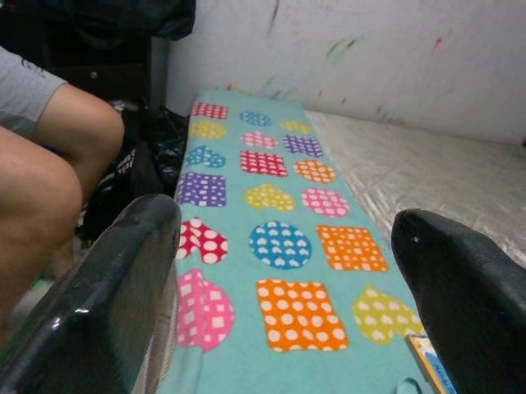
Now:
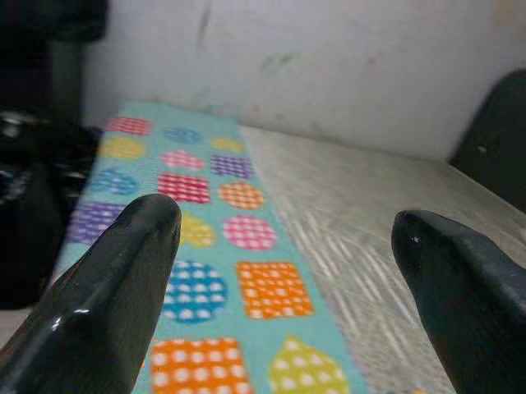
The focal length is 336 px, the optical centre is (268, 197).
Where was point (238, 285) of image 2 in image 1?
[320, 243]
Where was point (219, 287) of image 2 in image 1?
[304, 244]
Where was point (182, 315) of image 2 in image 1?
[275, 262]
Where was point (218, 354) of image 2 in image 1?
[309, 293]
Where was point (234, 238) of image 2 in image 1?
[312, 206]
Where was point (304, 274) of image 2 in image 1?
[377, 238]
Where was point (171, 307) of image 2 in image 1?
[266, 255]
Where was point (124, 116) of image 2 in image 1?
[205, 102]
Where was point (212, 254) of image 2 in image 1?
[295, 217]
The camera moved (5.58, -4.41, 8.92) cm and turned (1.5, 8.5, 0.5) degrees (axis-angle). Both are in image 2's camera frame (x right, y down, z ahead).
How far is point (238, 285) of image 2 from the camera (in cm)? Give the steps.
Same point in image 1: (320, 243)
Lens distortion: small
Corrected for the turn = (320, 243) rotated by (-1.5, -8.5, -0.5) degrees = (270, 251)
Disparity in y = 251 - 285 = -34 px
Pixels from centre = 251 - 197 = 54 px
Depth = (focal length × move down - pixels from centre × move ahead) / disparity = (336 × (-4.41) - 54 × 8.92) / (-34) = (-1481.76 - 481.68) / (-34) = -1963.44 / (-34) = 57.7 cm
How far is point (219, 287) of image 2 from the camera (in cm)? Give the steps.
Same point in image 1: (304, 244)
Lens distortion: small
Corrected for the turn = (304, 244) rotated by (-1.5, -8.5, -0.5) degrees = (254, 253)
Disparity in x = 254 - 219 = 35 px
Pixels from centre = 254 - 268 = -14 px
Depth = (focal length × move right - pixels from centre × move ahead) / disparity = (336 × 5.58 - (-14) × 8.92) / 35 = (1874.88 - (-124.88)) / 35 = 1999.76 / 35 = 57.1 cm
